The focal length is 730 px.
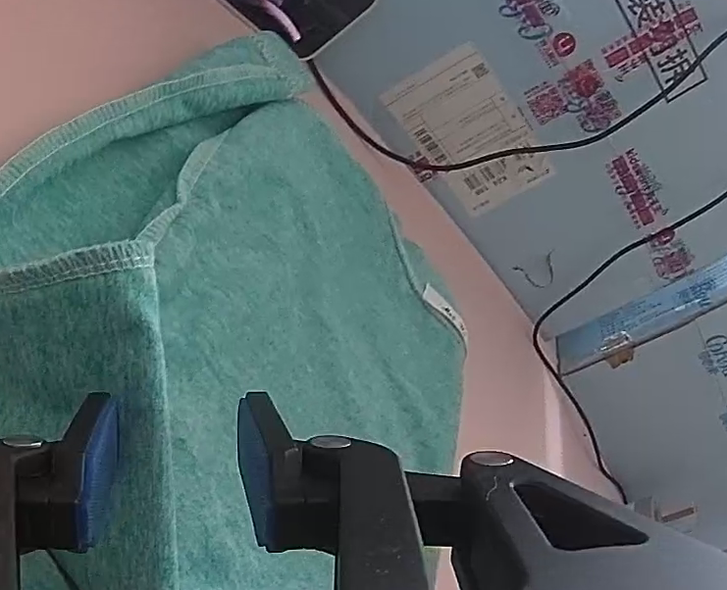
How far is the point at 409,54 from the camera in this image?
17.83 inches

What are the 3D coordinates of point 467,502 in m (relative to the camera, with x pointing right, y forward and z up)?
(0.015, 0.098, -0.028)

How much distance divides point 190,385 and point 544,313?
45.0cm

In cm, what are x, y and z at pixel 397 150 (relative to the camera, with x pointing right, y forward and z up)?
(2.6, 50.8, 10.0)

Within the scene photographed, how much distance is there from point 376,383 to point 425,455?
5.1 centimetres

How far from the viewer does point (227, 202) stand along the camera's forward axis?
0.286 m

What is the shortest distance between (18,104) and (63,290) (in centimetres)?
12.2

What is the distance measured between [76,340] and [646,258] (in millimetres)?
533

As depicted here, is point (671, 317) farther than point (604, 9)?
Yes

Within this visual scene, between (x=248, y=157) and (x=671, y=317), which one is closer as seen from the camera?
(x=248, y=157)

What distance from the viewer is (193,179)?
0.270 m

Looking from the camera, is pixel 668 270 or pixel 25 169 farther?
pixel 668 270

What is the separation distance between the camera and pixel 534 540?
3.14 inches

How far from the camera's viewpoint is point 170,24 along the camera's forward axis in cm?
33.1

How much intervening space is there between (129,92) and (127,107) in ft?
0.048

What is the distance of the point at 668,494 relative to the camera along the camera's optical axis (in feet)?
2.370

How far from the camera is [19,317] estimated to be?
0.141 m

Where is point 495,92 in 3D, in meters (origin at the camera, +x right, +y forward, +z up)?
(0.093, 0.473, 0.131)

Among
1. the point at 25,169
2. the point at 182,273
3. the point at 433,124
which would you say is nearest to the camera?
the point at 25,169

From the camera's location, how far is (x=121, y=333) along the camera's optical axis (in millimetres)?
138

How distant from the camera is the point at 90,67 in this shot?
26.5 centimetres

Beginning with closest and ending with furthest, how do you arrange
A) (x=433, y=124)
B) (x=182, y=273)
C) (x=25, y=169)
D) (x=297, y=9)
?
(x=25, y=169)
(x=182, y=273)
(x=297, y=9)
(x=433, y=124)

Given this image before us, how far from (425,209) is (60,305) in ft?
1.308
